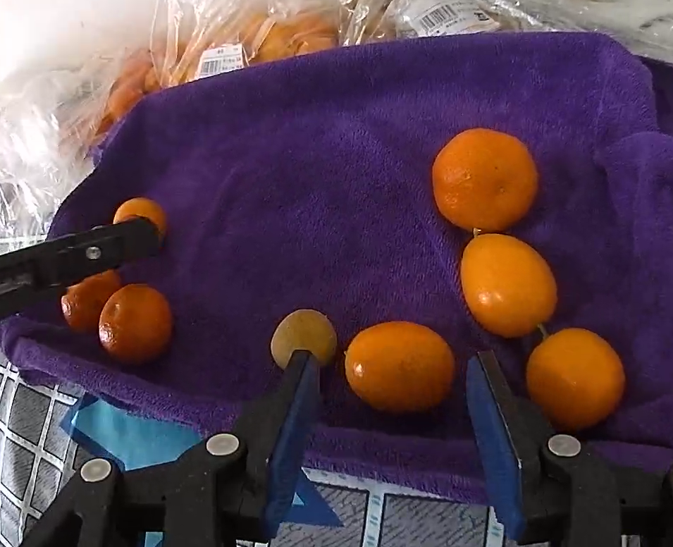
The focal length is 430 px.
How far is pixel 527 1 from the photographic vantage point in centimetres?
20.0

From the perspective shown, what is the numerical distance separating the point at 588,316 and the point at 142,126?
310 mm

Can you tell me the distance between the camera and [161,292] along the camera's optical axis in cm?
22.3

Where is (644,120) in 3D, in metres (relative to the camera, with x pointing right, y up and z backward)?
(0.125, 0.063, -0.138)

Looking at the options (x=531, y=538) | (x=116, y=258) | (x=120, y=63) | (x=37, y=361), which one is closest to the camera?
(x=531, y=538)

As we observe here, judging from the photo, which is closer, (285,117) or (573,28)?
(573,28)

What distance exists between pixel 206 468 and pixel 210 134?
9.96 inches

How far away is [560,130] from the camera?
18.5 centimetres

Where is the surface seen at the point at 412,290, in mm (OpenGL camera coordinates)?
(30, -7, -171)

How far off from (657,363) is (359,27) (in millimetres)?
254

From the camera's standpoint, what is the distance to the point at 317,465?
0.142m

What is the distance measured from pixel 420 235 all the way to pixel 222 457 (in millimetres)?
130

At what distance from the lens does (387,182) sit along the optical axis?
20.5 cm

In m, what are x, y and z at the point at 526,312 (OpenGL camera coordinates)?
(0.061, -0.013, -0.131)

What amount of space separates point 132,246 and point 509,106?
196 mm

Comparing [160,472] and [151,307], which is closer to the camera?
[160,472]

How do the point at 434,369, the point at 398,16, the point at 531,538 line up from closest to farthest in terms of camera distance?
1. the point at 531,538
2. the point at 434,369
3. the point at 398,16

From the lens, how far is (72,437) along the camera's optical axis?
0.659ft

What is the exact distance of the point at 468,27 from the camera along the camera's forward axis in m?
0.219

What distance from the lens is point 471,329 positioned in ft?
0.500

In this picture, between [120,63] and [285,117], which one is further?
[120,63]

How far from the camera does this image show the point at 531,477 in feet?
0.220

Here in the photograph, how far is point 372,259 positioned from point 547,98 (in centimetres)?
12.5
